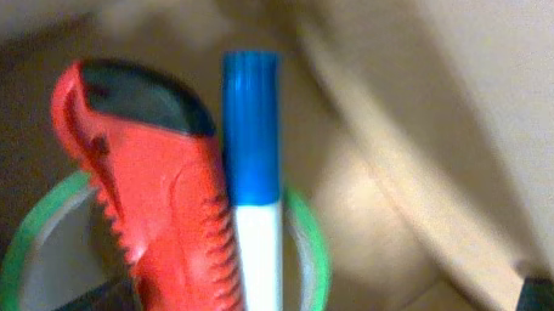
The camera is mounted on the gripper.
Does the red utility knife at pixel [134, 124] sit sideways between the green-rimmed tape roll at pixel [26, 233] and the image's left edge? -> No
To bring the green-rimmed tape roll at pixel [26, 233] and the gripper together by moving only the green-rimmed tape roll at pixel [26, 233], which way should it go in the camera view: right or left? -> Right
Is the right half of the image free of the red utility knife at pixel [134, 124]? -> Yes
